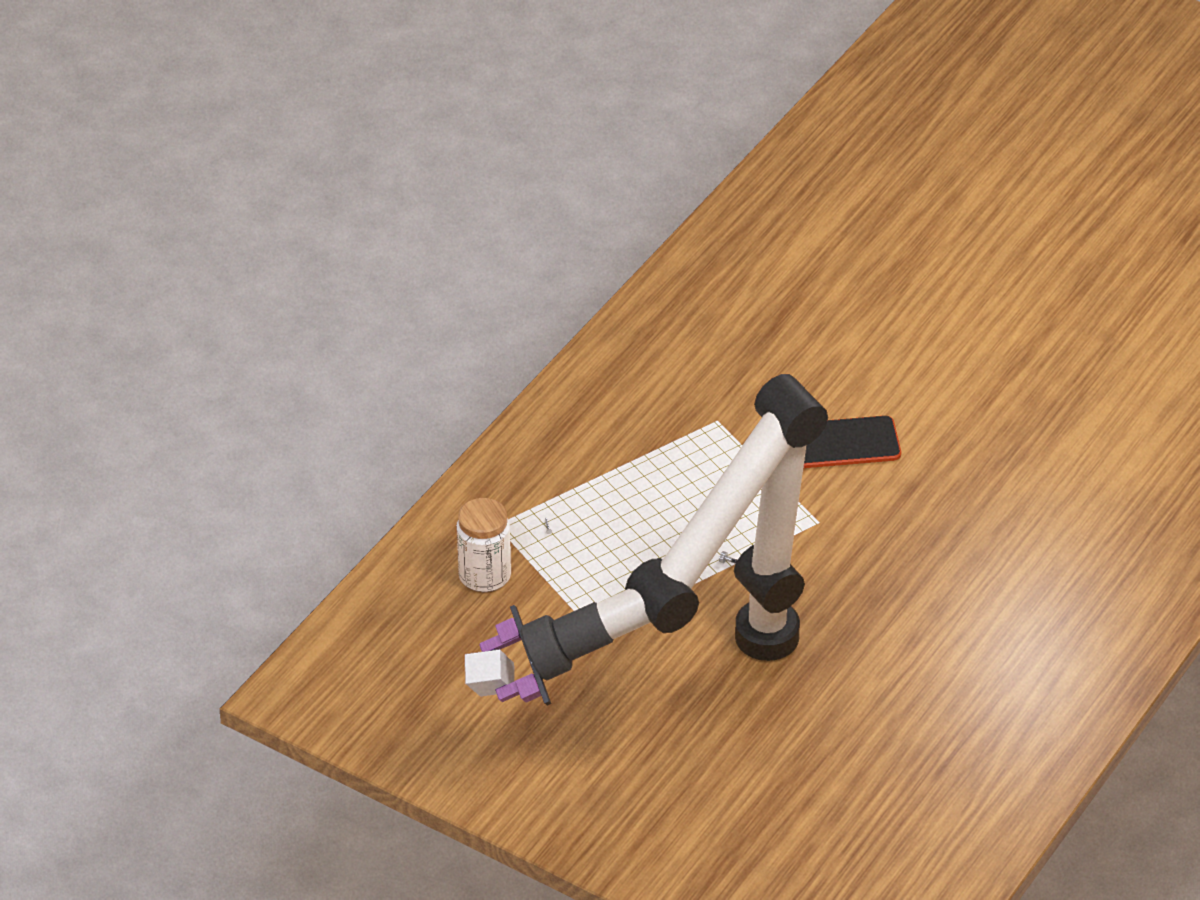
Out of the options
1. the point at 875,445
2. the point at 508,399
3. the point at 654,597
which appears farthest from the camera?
the point at 508,399

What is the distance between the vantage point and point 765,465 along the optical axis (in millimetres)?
4528

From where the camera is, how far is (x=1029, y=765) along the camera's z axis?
466.0 cm

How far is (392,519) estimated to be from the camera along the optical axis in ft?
19.08

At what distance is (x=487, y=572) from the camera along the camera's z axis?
4.83m

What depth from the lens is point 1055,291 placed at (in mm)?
5244

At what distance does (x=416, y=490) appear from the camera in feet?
19.22

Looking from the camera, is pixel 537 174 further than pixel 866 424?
Yes

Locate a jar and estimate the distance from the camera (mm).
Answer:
(483, 545), 4800 mm

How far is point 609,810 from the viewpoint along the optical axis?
15.138ft

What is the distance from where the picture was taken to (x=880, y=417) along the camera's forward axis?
506.4cm

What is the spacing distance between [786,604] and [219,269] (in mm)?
1742

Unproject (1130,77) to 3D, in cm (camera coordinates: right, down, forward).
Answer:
(72.9, -51.2, 555.7)

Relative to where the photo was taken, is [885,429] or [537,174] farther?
[537,174]

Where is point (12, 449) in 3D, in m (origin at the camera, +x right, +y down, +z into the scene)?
(-0.860, -0.001, 5.922)

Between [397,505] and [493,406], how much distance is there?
0.808ft

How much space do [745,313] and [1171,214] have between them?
600 millimetres

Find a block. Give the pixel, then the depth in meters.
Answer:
(488,671), 4.519 meters

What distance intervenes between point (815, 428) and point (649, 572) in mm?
251
